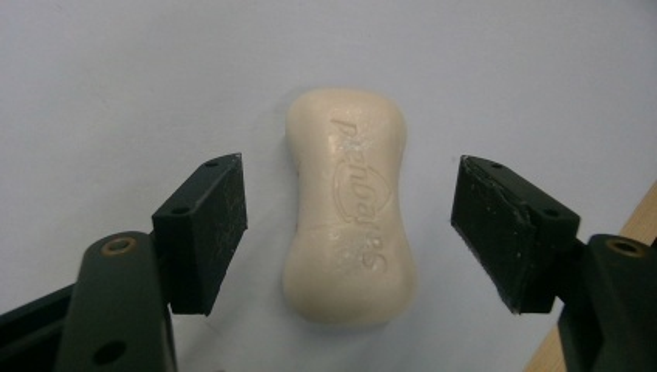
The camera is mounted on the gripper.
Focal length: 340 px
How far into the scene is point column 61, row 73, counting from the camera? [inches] 5.6 in, roughly.
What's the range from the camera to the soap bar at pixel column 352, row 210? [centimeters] 12.0 cm or so.
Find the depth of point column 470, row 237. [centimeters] The camera is 10.1 cm from point column 470, row 237.
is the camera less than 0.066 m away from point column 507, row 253 No.
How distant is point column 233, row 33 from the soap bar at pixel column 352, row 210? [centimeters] approx 10.8 cm
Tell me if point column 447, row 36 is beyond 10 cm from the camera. Yes.
